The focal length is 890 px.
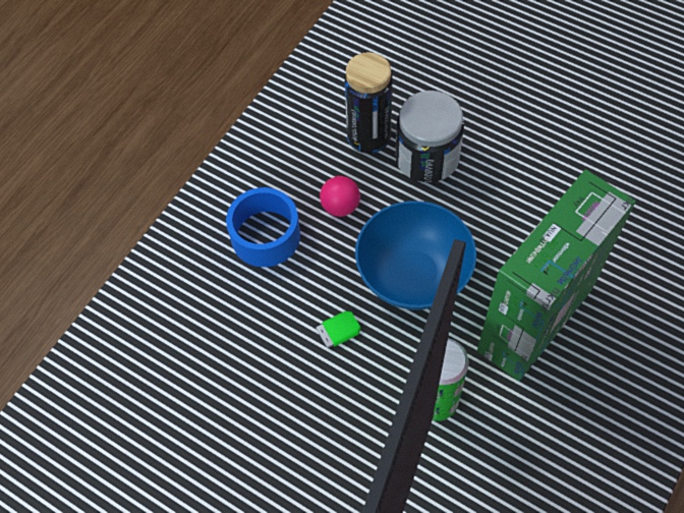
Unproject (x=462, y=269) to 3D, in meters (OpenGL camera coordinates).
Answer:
(0.151, -0.016, -1.111)

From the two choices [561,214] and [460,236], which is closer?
[561,214]

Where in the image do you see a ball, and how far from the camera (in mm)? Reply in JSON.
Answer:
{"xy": [340, 195], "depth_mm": 1139}

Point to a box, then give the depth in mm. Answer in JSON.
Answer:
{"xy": [552, 273], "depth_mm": 890}

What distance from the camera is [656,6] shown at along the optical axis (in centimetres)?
133.5

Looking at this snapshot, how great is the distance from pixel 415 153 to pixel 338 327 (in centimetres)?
24.7

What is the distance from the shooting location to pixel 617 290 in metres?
1.12

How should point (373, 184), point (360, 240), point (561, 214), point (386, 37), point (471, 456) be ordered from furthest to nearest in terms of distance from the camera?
point (386, 37) > point (373, 184) > point (360, 240) > point (471, 456) > point (561, 214)

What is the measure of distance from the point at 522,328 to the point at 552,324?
48mm

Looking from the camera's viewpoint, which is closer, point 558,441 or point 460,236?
point 558,441

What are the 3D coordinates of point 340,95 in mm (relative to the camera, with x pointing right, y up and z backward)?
(-2, 232, -1276)

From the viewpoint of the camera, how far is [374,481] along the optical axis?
50.1 centimetres

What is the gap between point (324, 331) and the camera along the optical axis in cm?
109.5

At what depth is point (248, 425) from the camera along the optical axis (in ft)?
3.45

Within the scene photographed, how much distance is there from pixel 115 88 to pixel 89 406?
1.23m

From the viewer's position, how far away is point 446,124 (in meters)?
1.13

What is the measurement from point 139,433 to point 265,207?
0.33 metres

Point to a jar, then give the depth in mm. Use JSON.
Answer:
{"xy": [429, 136], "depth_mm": 1119}

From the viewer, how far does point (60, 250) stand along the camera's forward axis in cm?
191.9

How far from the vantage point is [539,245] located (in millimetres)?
905
